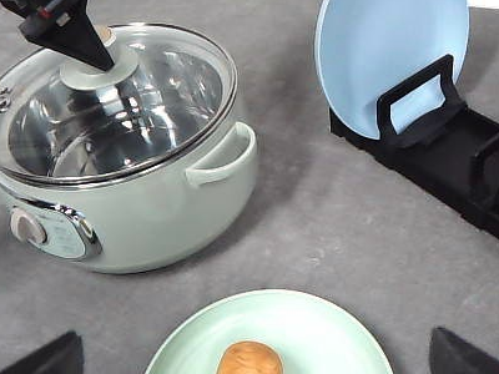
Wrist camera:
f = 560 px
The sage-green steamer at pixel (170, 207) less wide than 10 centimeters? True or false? false
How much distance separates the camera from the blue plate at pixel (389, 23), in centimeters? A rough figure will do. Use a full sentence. The blue plate at pixel (389, 23) lies at roughly 59 centimeters from the camera.
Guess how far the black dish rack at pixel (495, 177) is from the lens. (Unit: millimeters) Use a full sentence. The black dish rack at pixel (495, 177) lies at roughly 553 millimeters from the camera.
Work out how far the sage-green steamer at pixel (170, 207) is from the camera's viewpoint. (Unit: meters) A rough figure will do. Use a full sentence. Relative to the camera, the sage-green steamer at pixel (170, 207) sits at a depth of 0.48 meters.
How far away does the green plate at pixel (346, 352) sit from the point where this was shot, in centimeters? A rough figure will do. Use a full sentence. The camera sees the green plate at pixel (346, 352) at a depth of 46 centimeters.
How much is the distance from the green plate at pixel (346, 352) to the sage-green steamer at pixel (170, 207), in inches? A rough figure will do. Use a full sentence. As the crow flies, the green plate at pixel (346, 352) to the sage-green steamer at pixel (170, 207) is 7 inches.
